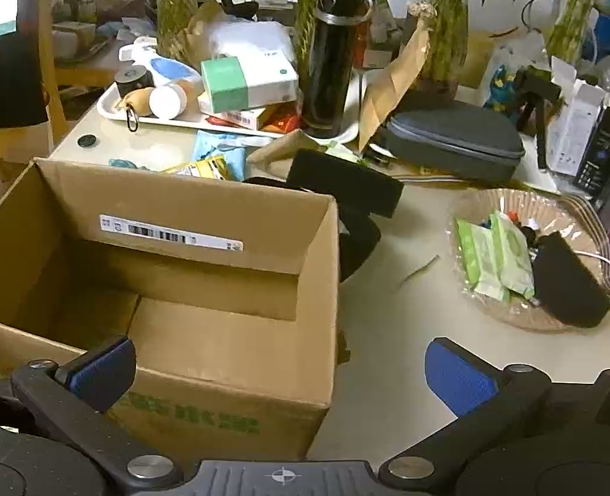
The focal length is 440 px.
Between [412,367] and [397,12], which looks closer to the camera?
[412,367]

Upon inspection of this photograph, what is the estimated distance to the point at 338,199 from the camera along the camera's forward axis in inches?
19.54

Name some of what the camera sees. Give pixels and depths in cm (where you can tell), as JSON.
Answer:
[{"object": "grey zip case", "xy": [455, 142], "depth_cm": 57.7}, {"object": "black bottle", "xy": [337, 58], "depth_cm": 58.0}, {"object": "soft black pouch", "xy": [568, 281], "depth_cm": 46.0}, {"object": "shallow clear bowl", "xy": [478, 201]}, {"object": "black foam block", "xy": [344, 174], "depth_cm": 49.6}]

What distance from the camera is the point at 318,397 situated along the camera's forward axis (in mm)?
233

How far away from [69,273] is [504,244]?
0.482m

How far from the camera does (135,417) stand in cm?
25.7

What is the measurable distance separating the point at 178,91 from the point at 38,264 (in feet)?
1.247

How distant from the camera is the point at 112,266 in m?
0.404

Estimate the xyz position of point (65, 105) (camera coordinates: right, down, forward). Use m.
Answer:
(-0.654, -0.387, 1.049)

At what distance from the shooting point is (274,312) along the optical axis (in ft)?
1.398

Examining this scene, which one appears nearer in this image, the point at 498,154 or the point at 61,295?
the point at 61,295

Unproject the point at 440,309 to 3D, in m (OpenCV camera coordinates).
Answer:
(0.151, 0.069, 0.478)

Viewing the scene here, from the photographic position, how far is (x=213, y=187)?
0.330 m

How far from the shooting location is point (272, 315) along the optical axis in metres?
0.429

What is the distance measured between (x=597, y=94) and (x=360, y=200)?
1.481ft

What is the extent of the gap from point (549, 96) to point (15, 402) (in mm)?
761

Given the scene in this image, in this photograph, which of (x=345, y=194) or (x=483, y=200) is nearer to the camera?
(x=345, y=194)

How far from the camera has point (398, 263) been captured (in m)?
0.522
